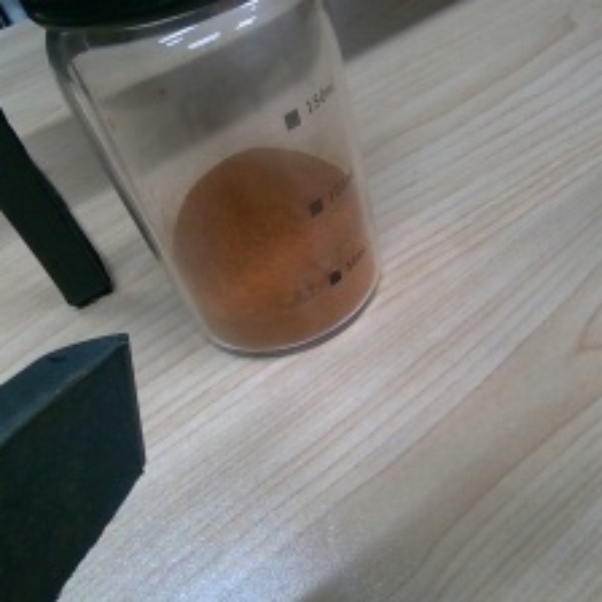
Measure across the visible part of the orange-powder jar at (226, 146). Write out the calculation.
Physical size ≈ 8.2 cm
Opposite edges: (121, 192), (348, 94)
Size in pixels = √((348 - 121)² + (192 - 94)²) = 247 px
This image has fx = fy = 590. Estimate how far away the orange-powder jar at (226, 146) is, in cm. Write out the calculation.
Depth = focal length · physical size / size in pixels = 590 · 8.2 / 247 = 19.6 cm
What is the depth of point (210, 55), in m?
0.16
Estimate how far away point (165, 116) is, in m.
0.17
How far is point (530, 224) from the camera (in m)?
0.27
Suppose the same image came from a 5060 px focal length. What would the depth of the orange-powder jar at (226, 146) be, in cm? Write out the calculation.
Depth = focal length · physical size / size in pixels = 5060 · 8.2 / 247 = 168.0 cm
